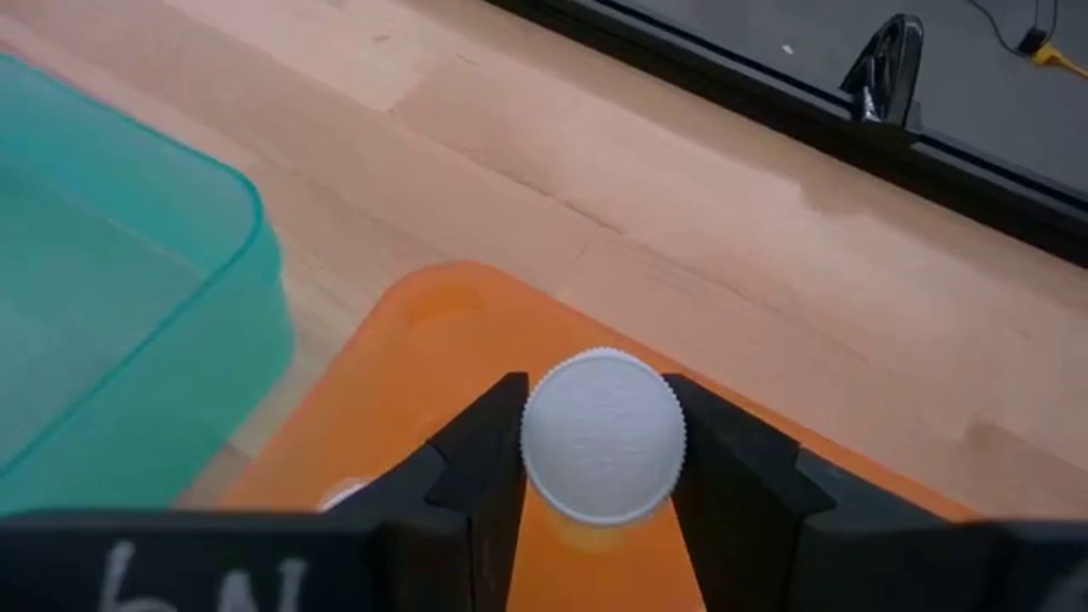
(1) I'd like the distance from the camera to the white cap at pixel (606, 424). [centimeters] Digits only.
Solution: 8.2
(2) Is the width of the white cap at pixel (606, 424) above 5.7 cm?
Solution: no
